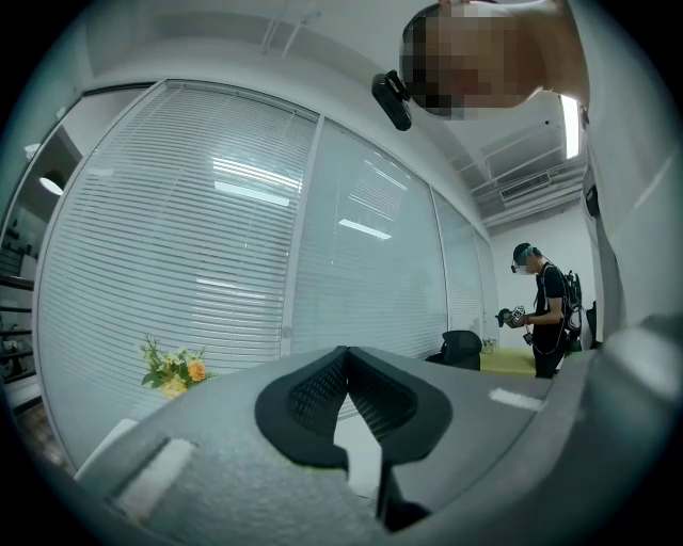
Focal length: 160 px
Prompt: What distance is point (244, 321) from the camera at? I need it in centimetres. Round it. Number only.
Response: 45

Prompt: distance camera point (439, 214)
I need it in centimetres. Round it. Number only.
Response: 125

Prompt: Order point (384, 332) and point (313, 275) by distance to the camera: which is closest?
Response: point (313, 275)

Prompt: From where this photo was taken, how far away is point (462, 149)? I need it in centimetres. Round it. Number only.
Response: 174

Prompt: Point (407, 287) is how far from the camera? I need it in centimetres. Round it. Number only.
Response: 84

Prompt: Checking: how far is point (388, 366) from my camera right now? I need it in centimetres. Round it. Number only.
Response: 8

